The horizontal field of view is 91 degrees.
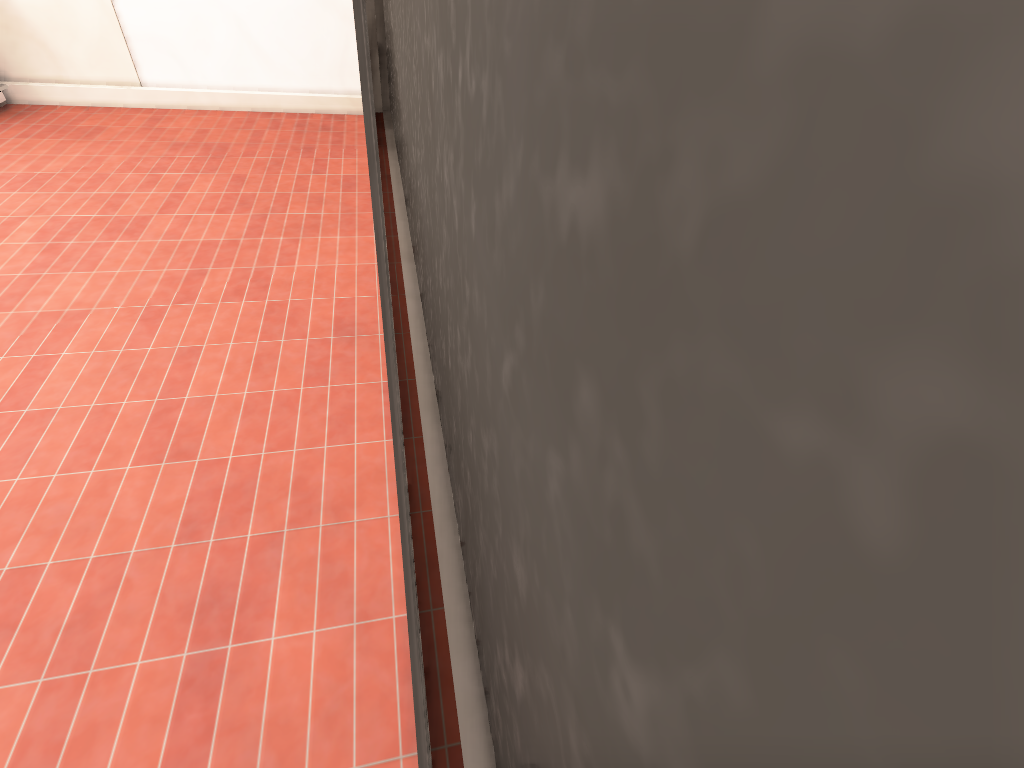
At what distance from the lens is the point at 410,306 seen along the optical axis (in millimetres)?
1698

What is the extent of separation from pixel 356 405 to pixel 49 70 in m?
3.143

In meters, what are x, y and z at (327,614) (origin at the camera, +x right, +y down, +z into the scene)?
(-0.342, 0.427, 0.939)

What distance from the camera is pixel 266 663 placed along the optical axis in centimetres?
87.0

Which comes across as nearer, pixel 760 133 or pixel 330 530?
pixel 760 133

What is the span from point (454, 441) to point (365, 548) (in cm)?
29.3

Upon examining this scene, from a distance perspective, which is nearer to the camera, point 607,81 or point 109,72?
point 607,81

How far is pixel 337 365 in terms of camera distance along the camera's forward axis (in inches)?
57.05

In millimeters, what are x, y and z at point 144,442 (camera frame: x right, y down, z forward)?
(-865, 138, 1191)

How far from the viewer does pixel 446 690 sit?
2.833 feet

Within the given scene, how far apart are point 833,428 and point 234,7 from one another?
12.322 feet

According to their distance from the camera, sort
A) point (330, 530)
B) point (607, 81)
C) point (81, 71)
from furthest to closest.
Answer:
1. point (81, 71)
2. point (330, 530)
3. point (607, 81)

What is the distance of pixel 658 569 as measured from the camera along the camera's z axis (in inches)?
8.36

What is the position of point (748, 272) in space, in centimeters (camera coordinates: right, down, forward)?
(6.7, -3.2, 14.4)

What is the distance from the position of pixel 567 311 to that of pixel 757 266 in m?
0.160

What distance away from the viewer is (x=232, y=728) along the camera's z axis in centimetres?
79.8

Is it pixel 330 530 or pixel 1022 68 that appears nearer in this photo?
pixel 1022 68

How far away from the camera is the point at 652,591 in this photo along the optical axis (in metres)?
0.220

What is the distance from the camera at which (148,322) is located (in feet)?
4.980

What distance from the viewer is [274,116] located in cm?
304.9

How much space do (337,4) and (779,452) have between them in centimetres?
366.3

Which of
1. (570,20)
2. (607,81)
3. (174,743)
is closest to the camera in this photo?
(607,81)

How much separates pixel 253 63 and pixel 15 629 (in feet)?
10.481
